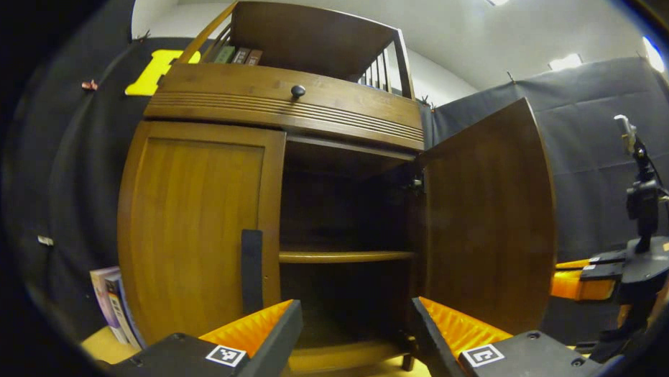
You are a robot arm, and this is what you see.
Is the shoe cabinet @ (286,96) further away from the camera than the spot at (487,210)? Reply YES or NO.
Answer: YES.
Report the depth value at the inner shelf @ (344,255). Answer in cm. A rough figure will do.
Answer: About 39 cm.
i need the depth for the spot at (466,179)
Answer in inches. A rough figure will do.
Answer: About 13 in.
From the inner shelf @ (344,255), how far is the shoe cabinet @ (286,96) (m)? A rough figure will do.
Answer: About 0.35 m.
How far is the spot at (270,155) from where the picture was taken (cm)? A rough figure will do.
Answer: About 36 cm.
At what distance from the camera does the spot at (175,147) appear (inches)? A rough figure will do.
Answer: About 12 in.
